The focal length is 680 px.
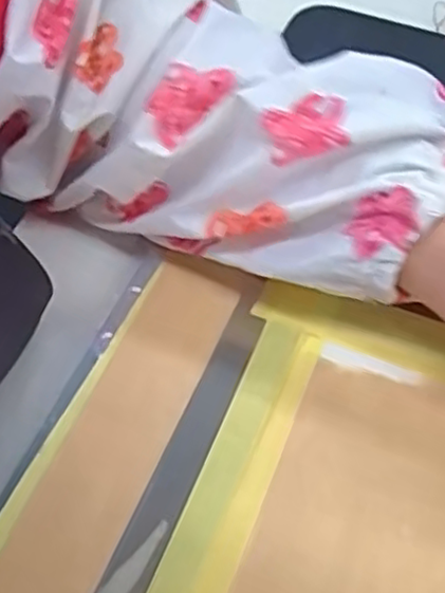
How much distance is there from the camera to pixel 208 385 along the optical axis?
0.255m

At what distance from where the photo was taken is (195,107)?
239 mm

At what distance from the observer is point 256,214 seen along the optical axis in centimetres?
23.4

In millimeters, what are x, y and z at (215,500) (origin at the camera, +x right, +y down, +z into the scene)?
(-2, 70, 235)

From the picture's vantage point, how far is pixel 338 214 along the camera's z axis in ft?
0.724

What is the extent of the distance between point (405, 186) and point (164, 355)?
11.1cm

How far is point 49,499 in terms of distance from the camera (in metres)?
0.240

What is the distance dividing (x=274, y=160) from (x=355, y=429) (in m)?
0.098

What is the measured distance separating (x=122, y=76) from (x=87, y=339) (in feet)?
0.327

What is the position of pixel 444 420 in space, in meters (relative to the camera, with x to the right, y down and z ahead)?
(0.081, 0.045, 0.239)

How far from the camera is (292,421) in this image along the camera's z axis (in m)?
0.244

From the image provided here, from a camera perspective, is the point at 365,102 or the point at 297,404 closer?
the point at 365,102

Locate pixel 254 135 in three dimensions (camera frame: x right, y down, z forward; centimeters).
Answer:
(1.1, -5.2, 22.6)

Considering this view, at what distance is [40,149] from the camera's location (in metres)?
0.275

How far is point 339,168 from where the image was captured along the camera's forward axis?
0.218 meters

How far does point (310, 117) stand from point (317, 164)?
1.5 cm

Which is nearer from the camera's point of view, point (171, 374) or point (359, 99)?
point (359, 99)

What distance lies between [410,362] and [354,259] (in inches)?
2.25

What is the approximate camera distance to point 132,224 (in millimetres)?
277

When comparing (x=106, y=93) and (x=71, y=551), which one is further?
(x=106, y=93)

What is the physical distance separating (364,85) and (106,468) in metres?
0.156
